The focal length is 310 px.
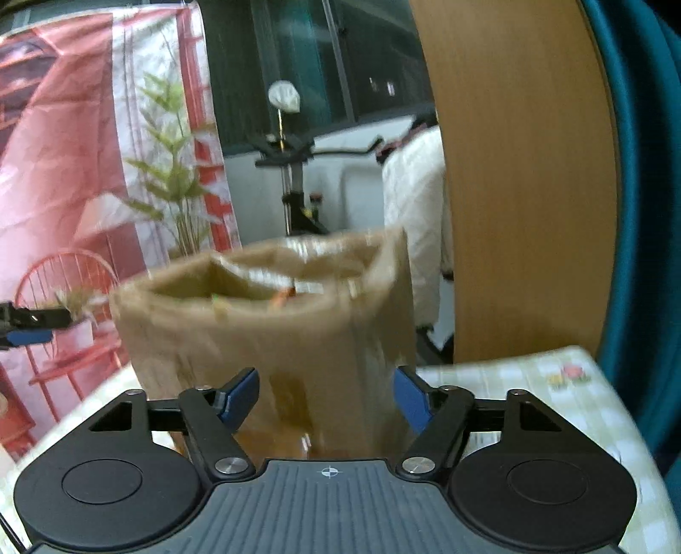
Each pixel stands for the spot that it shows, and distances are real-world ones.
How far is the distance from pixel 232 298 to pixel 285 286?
0.289 ft

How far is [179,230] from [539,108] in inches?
42.38

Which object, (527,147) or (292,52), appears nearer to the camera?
(527,147)

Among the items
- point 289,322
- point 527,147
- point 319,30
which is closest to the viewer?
point 289,322

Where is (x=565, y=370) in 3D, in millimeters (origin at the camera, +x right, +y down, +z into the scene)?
(343, 104, 363)

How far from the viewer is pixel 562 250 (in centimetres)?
41.0

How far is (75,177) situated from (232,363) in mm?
963

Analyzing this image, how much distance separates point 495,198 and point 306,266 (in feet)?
1.106

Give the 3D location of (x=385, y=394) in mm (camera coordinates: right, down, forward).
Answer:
(42, 72, 230)

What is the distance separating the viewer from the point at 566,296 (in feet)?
1.408

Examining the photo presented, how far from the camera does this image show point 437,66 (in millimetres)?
419

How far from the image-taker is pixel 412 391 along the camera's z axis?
99 mm

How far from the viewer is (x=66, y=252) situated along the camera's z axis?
730 millimetres

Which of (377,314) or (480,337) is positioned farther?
(480,337)

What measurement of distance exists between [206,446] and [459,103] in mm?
567

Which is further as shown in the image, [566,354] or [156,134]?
[156,134]

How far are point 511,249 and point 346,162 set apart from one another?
1047 mm

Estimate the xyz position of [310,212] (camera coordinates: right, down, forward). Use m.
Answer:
(-0.078, -0.345, 1.253)

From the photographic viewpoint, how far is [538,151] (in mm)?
375

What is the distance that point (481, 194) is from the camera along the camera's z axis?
18.73 inches

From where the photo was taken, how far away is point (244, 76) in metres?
1.484

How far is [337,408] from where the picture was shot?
0.684 feet

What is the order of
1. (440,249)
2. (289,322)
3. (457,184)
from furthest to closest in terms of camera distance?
1. (440,249)
2. (457,184)
3. (289,322)
